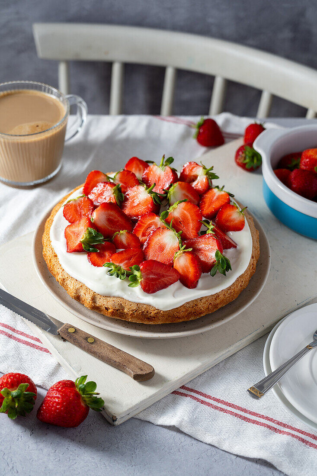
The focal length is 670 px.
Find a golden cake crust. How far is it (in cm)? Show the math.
Location: (141, 308)
Endpoints: (55, 278), (238, 295)
Size in the image = sqrt((238 - 55)^2 + (295 - 278)^2) = 184 px
Physical size: about 18.3 cm
Depth = focal length * physical size / size in the image = 670 * 18.3 / 184 = 66.6 cm
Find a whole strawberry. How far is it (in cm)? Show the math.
Location: (69, 403)
Endpoints: (37, 417), (95, 391)
Size in the image = sqrt((95 - 37)^2 + (417 - 391)^2) = 64 px
Physical size: about 5.8 cm
Depth = focal length * physical size / size in the image = 670 * 5.8 / 64 = 60.7 cm
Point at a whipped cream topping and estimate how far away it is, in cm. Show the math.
Location: (137, 294)
Endpoints: (60, 262), (237, 277)
Size in the image = sqrt((237 - 60)^2 + (277 - 262)^2) = 178 px
Physical size: about 17.9 cm
Depth = focal length * physical size / size in the image = 670 * 17.9 / 178 = 67.4 cm
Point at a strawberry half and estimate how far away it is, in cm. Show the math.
Location: (152, 276)
Endpoints: (129, 277), (179, 275)
Size in the image = sqrt((179 - 129)^2 + (277 - 275)^2) = 50 px
Physical size: about 4.9 cm
Depth = focal length * physical size / size in the image = 670 * 4.9 / 50 = 65.7 cm
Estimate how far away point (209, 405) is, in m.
0.647
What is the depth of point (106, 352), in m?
0.654
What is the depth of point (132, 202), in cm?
73.8
